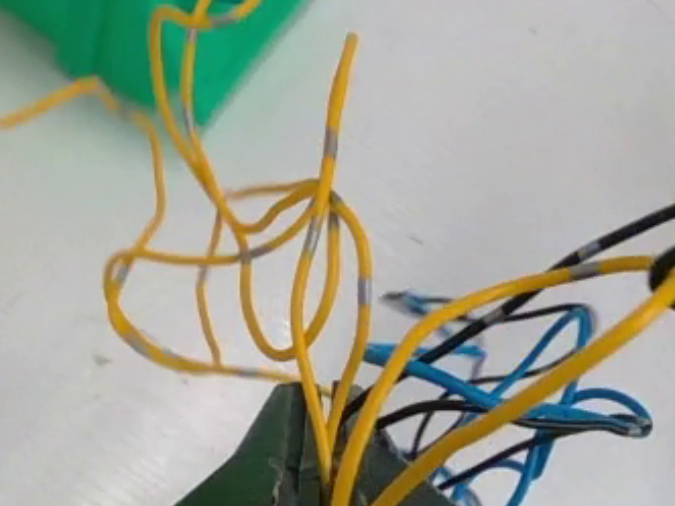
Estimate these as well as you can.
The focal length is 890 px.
Which is farther from the spot the photo was taken from, pixel (149, 68) or pixel (588, 220)?
A. pixel (149, 68) B. pixel (588, 220)
B.
Find the depth of pixel (554, 259).
A. 21.5cm B. 39.8cm
B.
Say whether pixel (236, 336) is located less than 60cm from the camera that shot this.
A. No B. Yes
B.
the depth at pixel (167, 96)?
A. 34.1cm B. 61.3cm
A.
So how far away from us is pixel (114, 173) in this picture?
A. 62.6cm B. 115.4cm C. 33.9cm
C.
How far into the scene is pixel (68, 49), counting from the camera?
A. 92.0cm B. 151.1cm C. 34.1cm D. 56.0cm
C.
Between pixel (68, 49) and pixel (149, 68), what's the distance?
A. 5.5cm B. 3.6cm
B.
